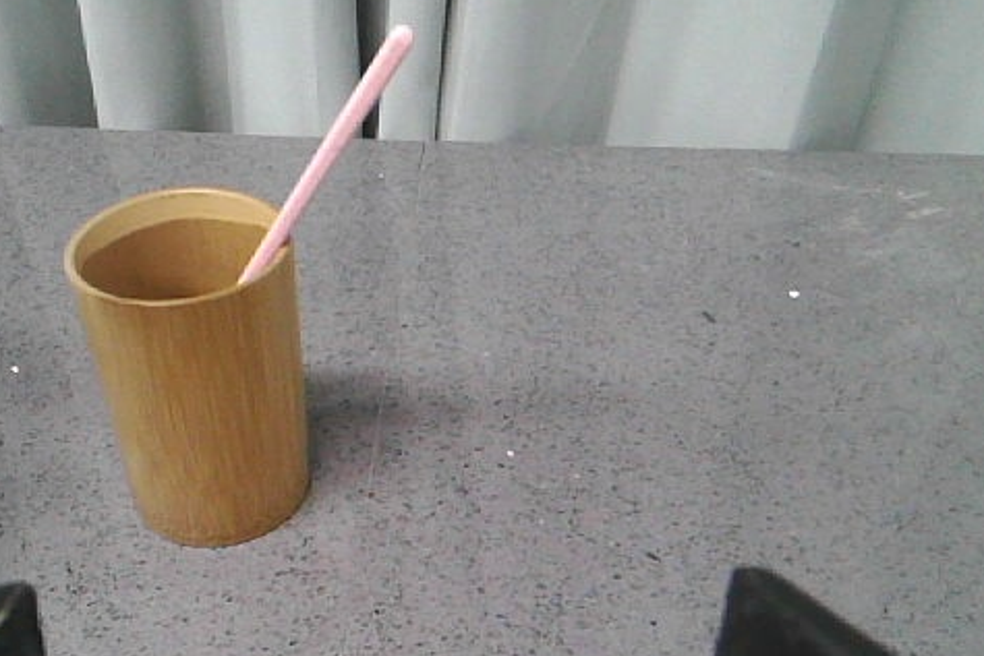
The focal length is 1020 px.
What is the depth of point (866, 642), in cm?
9.6
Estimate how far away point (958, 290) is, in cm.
55.7
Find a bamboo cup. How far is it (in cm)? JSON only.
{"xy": [199, 354], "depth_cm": 35.9}
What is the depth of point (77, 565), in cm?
42.3
